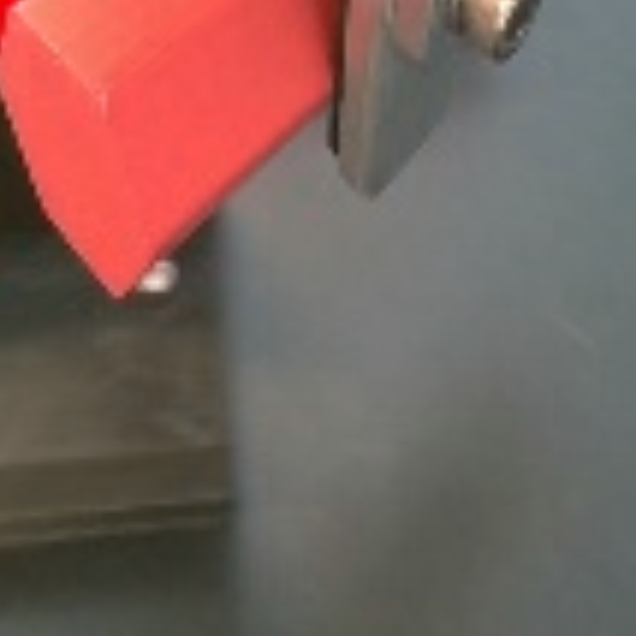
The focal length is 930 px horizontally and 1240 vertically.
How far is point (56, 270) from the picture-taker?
0.306 meters

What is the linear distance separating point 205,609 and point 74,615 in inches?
1.49

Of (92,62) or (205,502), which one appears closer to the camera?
(92,62)

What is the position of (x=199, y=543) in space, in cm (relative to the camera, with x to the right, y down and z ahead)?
(-3.6, 5.0, 27.9)

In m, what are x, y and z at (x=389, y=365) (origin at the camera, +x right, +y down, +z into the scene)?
(0.023, 0.011, 0.305)

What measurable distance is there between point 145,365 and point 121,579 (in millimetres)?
50

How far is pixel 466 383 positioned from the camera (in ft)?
0.999

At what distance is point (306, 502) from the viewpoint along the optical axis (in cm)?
28.6

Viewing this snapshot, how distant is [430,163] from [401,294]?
4.5 cm

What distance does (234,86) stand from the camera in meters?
0.114

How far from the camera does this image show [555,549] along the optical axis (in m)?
0.284

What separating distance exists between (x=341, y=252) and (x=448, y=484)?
0.071 meters

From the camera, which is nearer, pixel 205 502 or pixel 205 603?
pixel 205 502

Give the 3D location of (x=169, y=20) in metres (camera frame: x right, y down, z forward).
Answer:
(-0.018, -0.026, 0.107)

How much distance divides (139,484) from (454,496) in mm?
96

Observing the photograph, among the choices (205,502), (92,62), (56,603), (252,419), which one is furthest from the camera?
(252,419)

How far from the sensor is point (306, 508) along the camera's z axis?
11.22 inches

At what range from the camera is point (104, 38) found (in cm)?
10.5

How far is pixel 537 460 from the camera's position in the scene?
0.967 ft

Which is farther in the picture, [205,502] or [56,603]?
[56,603]

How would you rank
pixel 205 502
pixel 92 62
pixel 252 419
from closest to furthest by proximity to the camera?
pixel 92 62, pixel 205 502, pixel 252 419

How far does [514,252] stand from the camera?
1.068 feet

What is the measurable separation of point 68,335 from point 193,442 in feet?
0.165
